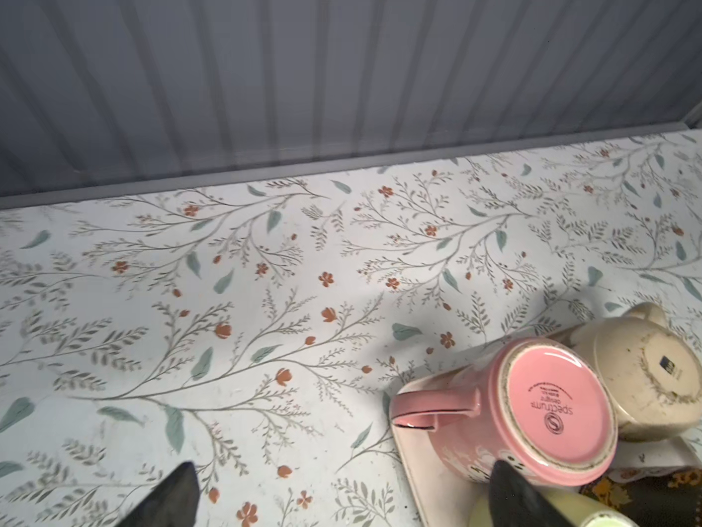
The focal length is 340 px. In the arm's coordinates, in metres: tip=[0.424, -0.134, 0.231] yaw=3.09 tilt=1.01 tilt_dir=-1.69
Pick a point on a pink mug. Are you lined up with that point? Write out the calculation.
Pink mug: pixel (522, 409)
Spot straight below the gripper: (315, 492)
Gap right in the image ~ 0.123 m
Gap up in the image ~ 0.040 m
Image right, in the arm's axes = (cos(yaw), sin(yaw)) = (cos(3.09), sin(3.09)) = (-0.999, 0.052)
Image up, in the arm's axes = (-sin(yaw), cos(yaw)) = (-0.052, -0.999)
Move = gap right * image right + gap up * image up = 0.123 * (-0.999, 0.052) + 0.040 * (-0.052, -0.999) = (-0.125, -0.034) m
Goal = tip + move = (0.424, -0.134) + (-0.125, -0.034) = (0.299, -0.168) m
Length of the move = sqrt((-0.125)**2 + (-0.034)**2) = 0.130 m
Lined up (within 0.02 m)? 0.130 >= 0.02, so no
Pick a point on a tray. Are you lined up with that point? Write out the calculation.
Tray: pixel (446, 494)
Spot straight below the gripper: (315, 492)
Gap right in the image ~ 0.112 m
Gap up in the image ~ -0.001 m
Image right, in the arm's axes = (cos(yaw), sin(yaw)) = (cos(3.09), sin(3.09)) = (-0.999, 0.052)
Image up, in the arm's axes = (-sin(yaw), cos(yaw)) = (-0.052, -0.999)
Move = gap right * image right + gap up * image up = 0.112 * (-0.999, 0.052) + (-0.001) * (-0.052, -0.999) = (-0.112, 0.007) m
Goal = tip + move = (0.424, -0.134) + (-0.112, 0.007) = (0.312, -0.127) m
Length of the move = sqrt((-0.112)**2 + 0.007**2) = 0.112 m
Lined up (within 0.02 m)? 0.112 >= 0.02, so no
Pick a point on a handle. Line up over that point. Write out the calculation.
Handle: pixel (423, 409)
Spot straight below the gripper: (315, 492)
Gap right in the image ~ 0.076 m
Gap up in the image ~ 0.049 m
Image right, in the arm's axes = (cos(yaw), sin(yaw)) = (cos(3.09), sin(3.09)) = (-0.999, 0.052)
Image up, in the arm's axes = (-sin(yaw), cos(yaw)) = (-0.052, -0.999)
Move = gap right * image right + gap up * image up = 0.076 * (-0.999, 0.052) + 0.049 * (-0.052, -0.999) = (-0.078, -0.045) m
Goal = tip + move = (0.424, -0.134) + (-0.078, -0.045) = (0.346, -0.179) m
Length of the move = sqrt((-0.078)**2 + (-0.045)**2) = 0.090 m
Lined up to begin with (within 0.02 m)? 0.090 >= 0.02, so no
